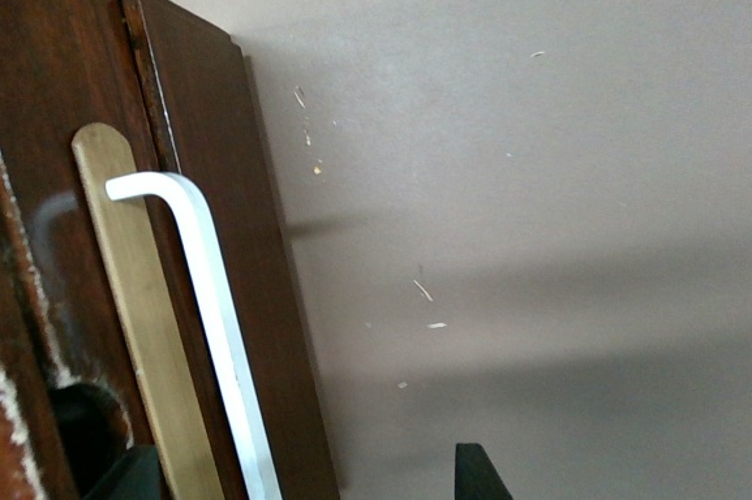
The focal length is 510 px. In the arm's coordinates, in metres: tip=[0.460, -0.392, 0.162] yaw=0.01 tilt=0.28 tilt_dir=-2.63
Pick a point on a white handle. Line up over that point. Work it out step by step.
White handle: at (192, 214)
Going straight down, the gripper lands at: (387, 304)
Offset right in the image ~ -0.044 m
Offset up in the image ~ 0.076 m
Image right, in the arm's axes = (cos(yaw), sin(yaw)) = (cos(0.01), sin(0.01)) = (1.000, 0.010)
Image up, in the arm's axes = (-sin(yaw), cos(yaw)) = (-0.010, 1.000)
Move = offset right * image right + offset up * image up = -0.044 * (1.000, 0.010) + 0.076 * (-0.010, 1.000) = (-0.045, 0.076) m
New position = tip + move = (0.460, -0.392) + (-0.045, 0.076) = (0.415, -0.316) m
Distance to move = sqrt((-0.045)**2 + 0.076**2) = 0.088 m
Lined up to begin with (within 0.02 m)? 0.088 >= 0.02, so no
